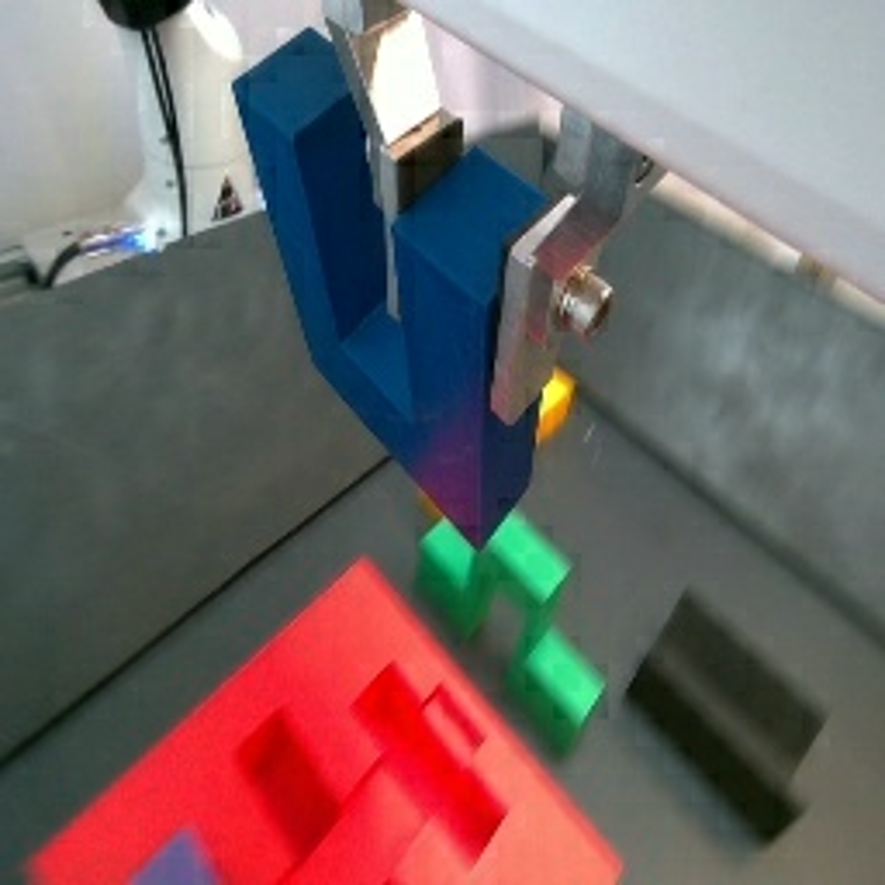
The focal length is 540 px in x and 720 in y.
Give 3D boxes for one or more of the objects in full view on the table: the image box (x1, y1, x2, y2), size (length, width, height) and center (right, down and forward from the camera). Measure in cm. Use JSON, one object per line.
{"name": "green plastic block", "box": [508, 629, 605, 750], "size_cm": [5.9, 3.6, 4.5], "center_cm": [8.3, 14.2, 40.9]}
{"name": "black block", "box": [629, 595, 823, 840], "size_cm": [11.6, 9.0, 4.9], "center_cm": [21.9, 15.4, 42.0]}

